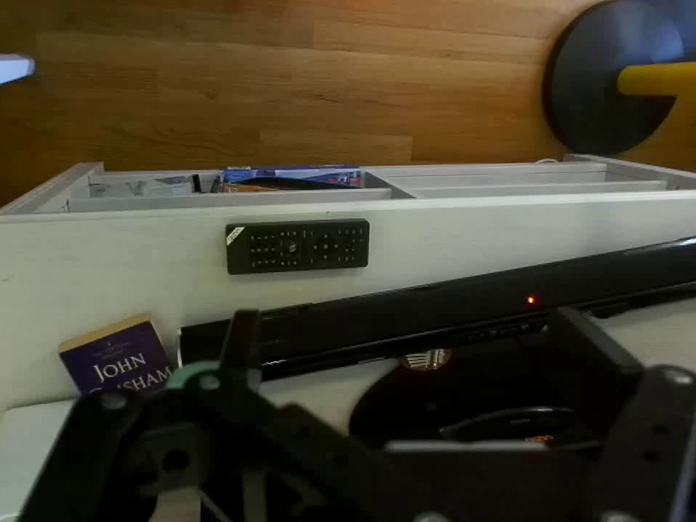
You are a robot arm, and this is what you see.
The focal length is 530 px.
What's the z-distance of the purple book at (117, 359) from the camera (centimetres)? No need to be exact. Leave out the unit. 57
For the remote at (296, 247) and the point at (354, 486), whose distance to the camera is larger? remote at (296, 247)
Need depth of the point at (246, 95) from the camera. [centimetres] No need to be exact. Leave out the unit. 113
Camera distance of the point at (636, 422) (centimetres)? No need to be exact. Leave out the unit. 10
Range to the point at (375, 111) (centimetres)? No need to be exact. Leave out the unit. 122
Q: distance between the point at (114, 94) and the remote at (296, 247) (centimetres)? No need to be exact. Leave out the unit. 72
